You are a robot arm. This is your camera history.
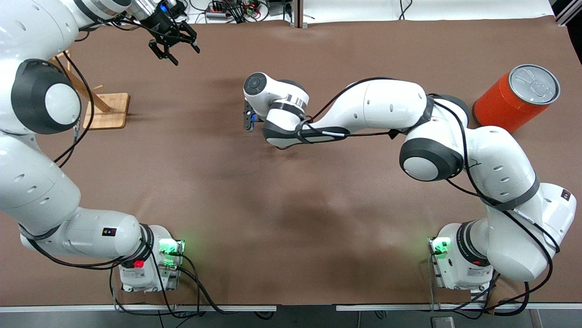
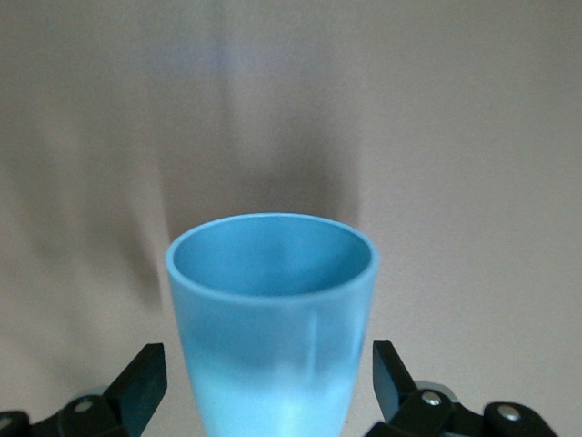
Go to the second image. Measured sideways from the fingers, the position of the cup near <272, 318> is 0.004 meters to the right.
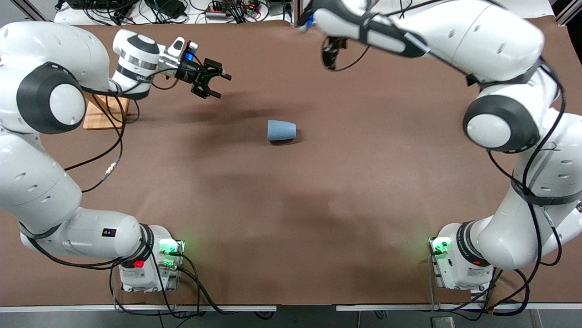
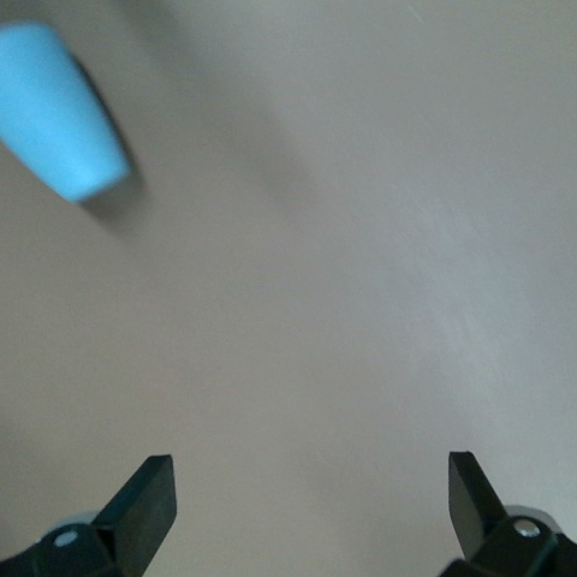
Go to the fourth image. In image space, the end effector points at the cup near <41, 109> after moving up.
